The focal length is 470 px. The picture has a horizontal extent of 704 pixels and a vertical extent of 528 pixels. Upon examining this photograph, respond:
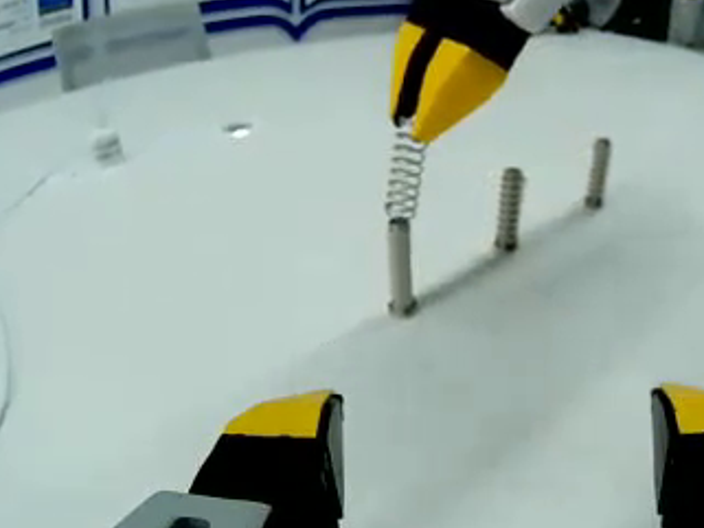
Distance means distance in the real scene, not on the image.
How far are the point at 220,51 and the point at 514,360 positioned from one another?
2273mm

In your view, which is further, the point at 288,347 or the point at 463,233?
the point at 463,233

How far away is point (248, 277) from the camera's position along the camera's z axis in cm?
30.5

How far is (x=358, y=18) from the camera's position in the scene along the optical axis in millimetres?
2352

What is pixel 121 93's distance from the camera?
78.3cm

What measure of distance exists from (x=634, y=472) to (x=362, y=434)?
0.120 metres

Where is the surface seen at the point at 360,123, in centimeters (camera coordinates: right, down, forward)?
(0.7, -16.7, 54.3)

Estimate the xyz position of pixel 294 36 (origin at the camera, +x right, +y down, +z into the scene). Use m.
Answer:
(-0.355, -1.163, 2.237)

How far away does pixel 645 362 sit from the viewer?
0.682 feet

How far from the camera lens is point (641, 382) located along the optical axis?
0.649ft

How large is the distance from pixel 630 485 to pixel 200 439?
189 millimetres

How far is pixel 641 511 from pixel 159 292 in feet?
0.962

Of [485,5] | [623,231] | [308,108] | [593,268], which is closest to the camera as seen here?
[485,5]

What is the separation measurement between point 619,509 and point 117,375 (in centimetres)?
25.1

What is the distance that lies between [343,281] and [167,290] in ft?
0.392

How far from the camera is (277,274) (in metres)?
0.304

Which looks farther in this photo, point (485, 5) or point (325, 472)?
point (485, 5)

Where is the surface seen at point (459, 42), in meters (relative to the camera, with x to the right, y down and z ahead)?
(0.040, -0.088, 0.167)

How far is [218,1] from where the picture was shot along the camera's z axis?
1.926 meters

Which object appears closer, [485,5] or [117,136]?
[485,5]

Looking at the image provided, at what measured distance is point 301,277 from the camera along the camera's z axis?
0.302 metres

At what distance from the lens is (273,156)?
0.473m

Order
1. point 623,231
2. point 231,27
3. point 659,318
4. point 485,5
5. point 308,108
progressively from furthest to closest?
point 231,27 → point 308,108 → point 623,231 → point 659,318 → point 485,5
